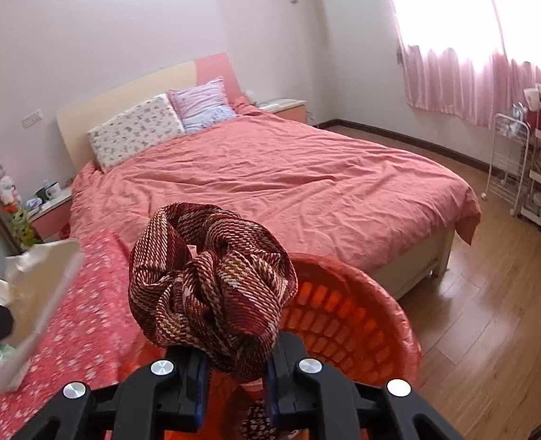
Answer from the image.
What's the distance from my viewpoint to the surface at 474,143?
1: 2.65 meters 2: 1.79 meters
2
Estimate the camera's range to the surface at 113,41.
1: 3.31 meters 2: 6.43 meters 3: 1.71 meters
3
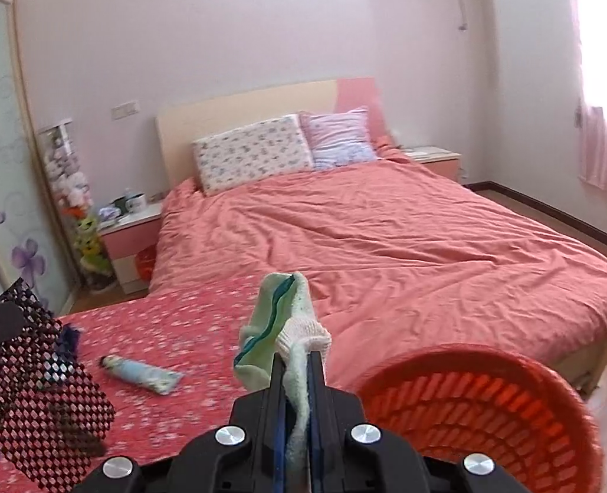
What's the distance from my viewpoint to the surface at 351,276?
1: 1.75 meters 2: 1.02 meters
2
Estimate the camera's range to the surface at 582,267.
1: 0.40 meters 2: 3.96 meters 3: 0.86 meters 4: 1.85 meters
3
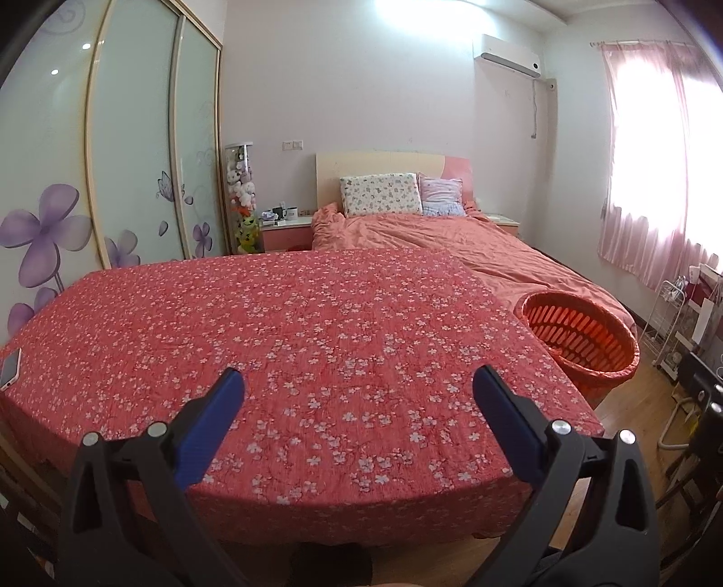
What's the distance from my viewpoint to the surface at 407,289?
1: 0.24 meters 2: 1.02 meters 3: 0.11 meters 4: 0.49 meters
4
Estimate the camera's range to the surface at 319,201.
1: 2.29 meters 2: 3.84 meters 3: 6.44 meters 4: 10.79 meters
1
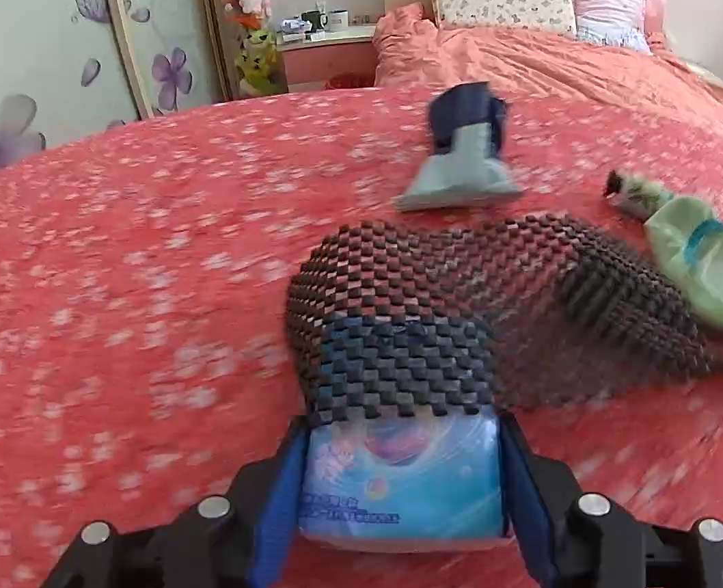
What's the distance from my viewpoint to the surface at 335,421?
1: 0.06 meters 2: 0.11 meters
2
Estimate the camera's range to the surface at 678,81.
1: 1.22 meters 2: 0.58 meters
1
